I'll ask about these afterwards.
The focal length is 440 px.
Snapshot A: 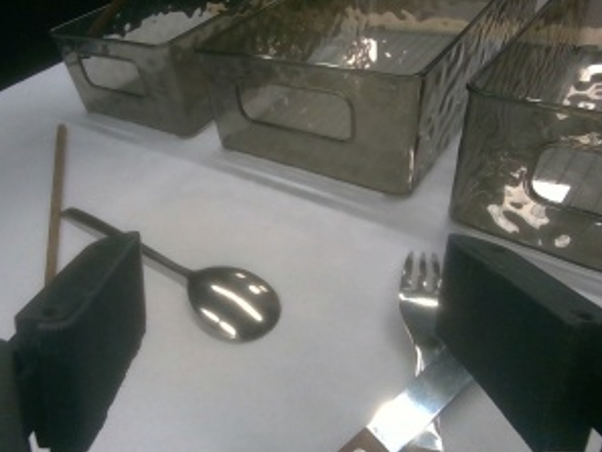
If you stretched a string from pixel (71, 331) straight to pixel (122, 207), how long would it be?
24.9 centimeters
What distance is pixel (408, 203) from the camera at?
26.6 centimeters
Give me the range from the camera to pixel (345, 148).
26.5 centimeters
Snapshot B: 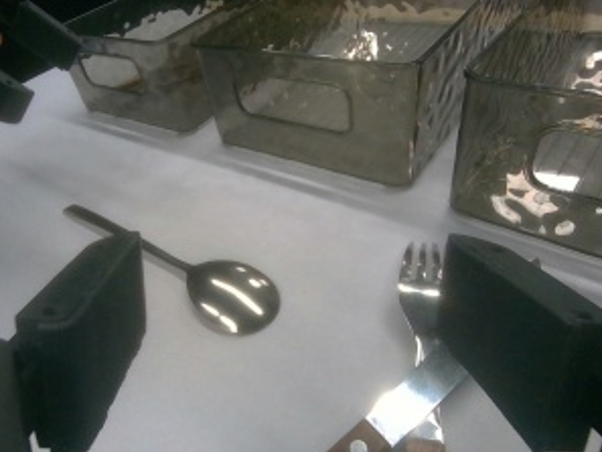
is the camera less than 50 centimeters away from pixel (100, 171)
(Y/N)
Y
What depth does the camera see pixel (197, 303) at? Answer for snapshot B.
21.8 centimeters
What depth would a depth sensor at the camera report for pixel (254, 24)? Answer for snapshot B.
33.4 centimeters
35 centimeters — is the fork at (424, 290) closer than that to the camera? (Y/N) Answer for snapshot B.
Y
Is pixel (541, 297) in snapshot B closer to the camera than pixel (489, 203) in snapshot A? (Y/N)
Y
